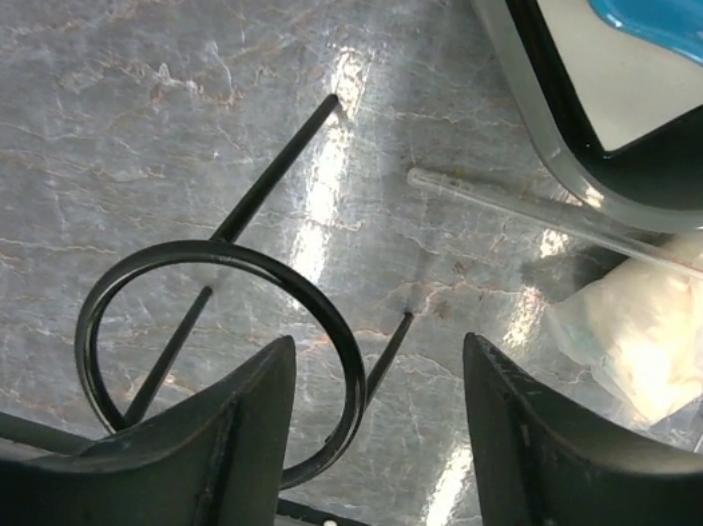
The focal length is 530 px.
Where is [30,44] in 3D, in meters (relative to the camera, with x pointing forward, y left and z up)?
(0.246, 0.144, 0.098)

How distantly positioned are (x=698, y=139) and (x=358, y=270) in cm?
15.5

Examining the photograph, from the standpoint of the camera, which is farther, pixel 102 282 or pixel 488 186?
pixel 488 186

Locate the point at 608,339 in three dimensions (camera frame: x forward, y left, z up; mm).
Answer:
(226, -116, -34)

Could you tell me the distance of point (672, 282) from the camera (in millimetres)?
221

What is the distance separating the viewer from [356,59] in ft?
0.749

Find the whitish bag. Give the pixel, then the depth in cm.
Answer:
(656, 321), 22.2 cm

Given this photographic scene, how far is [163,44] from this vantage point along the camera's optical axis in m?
0.237

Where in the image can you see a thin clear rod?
(591, 232)

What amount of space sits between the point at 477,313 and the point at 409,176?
0.078m

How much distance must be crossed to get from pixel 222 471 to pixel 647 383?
209 millimetres

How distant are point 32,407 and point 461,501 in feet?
0.884

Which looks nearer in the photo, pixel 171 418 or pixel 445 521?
pixel 171 418

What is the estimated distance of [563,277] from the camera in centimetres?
25.0

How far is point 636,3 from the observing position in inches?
6.07

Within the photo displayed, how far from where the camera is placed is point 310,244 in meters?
0.262

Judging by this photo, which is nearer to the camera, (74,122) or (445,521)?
(74,122)

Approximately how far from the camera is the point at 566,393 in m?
0.109

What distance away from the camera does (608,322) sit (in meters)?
0.225
